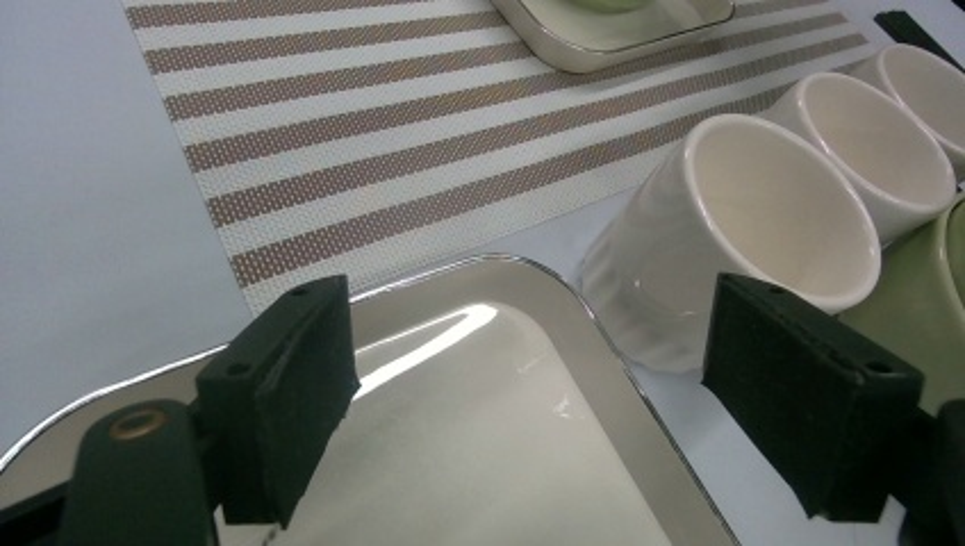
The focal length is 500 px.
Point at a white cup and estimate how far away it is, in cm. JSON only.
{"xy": [888, 158], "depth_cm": 18.5}
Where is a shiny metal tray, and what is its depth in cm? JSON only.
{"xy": [501, 447], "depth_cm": 15.0}
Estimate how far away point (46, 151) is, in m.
0.151
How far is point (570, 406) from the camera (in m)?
0.159
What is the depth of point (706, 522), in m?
0.137
